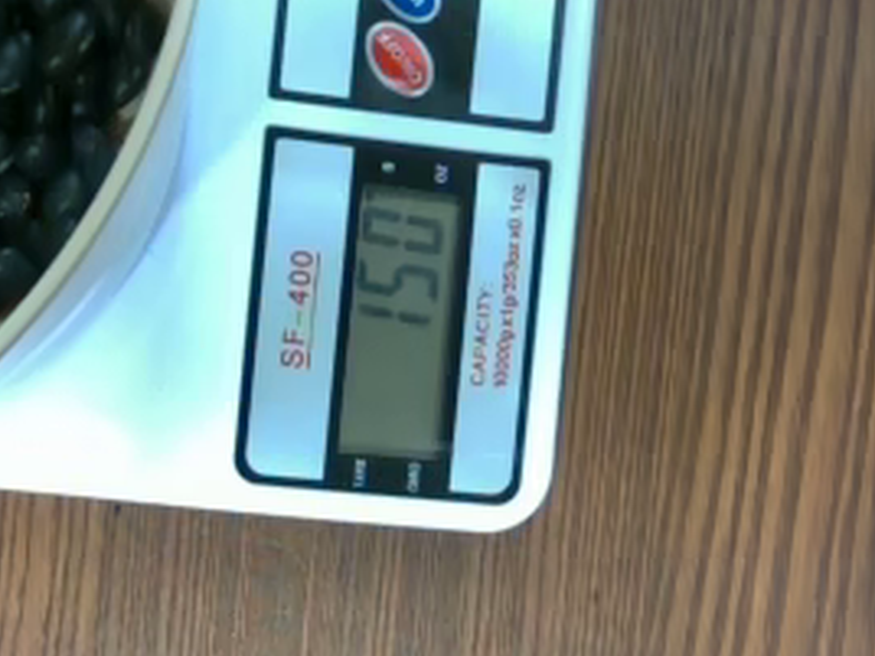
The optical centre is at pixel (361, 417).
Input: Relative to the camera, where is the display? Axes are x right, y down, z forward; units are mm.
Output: (7, -9, 204)
